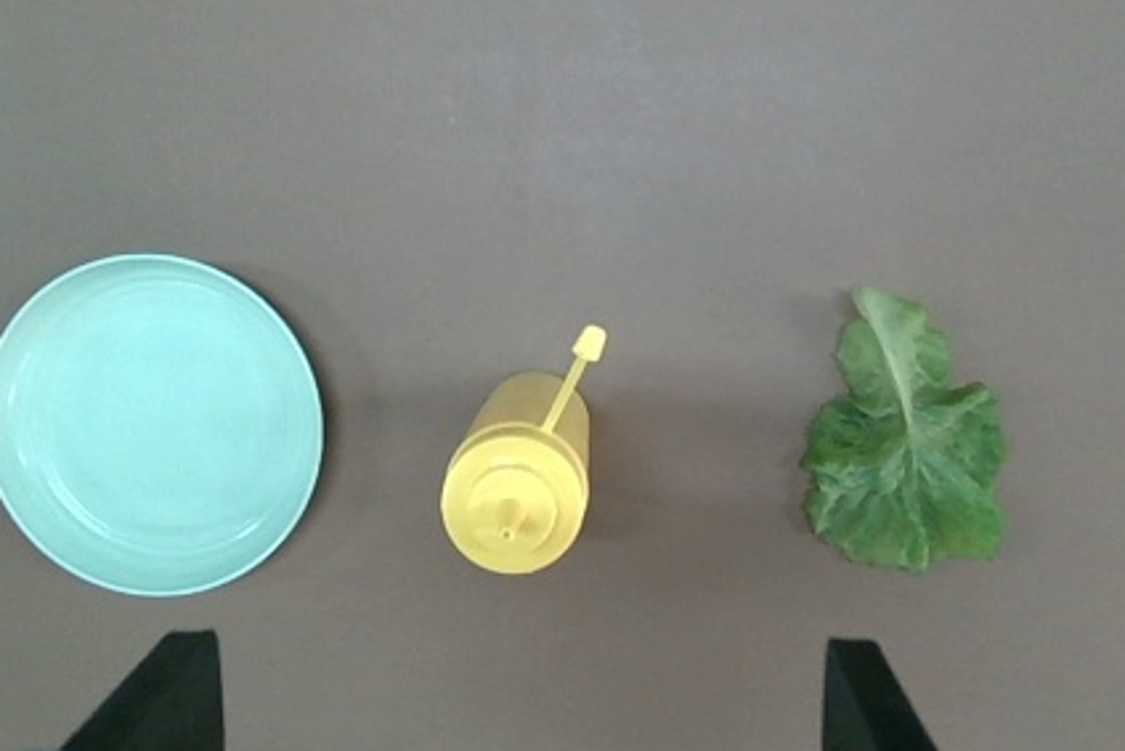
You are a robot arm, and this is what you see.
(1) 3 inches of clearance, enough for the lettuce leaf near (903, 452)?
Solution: no
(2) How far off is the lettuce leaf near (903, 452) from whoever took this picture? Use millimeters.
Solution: 573 millimeters
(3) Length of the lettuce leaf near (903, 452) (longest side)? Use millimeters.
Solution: 154 millimeters
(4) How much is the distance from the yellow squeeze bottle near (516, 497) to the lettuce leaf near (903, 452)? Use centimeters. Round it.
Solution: 25 centimeters
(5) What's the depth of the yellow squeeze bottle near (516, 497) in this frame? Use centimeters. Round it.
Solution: 43 centimeters
